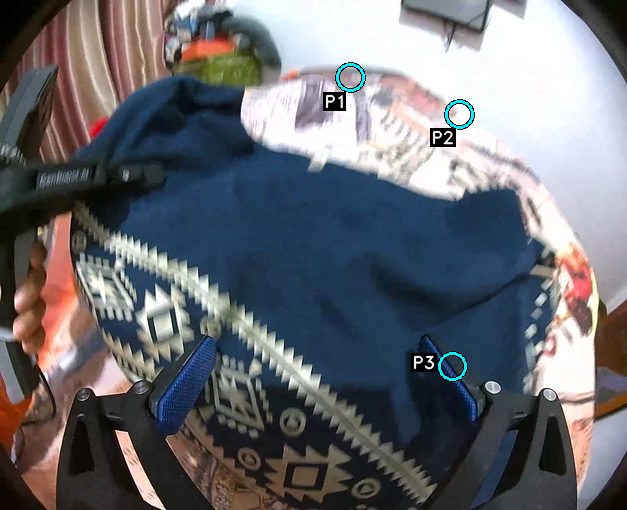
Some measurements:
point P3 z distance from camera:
7.6 cm
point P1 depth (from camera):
43.1 cm
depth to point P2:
39.3 cm
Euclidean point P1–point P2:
26.4 cm
